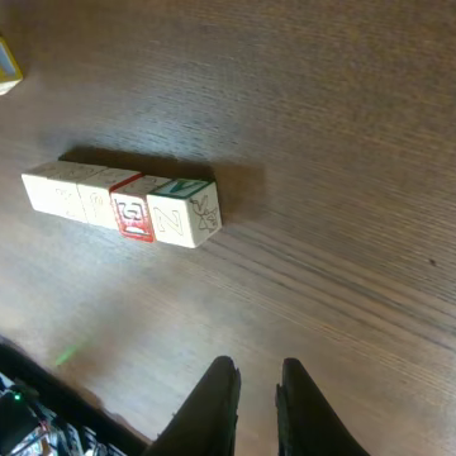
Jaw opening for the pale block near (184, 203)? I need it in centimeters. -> 3.9 cm
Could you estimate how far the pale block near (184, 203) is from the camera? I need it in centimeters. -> 22.0 cm
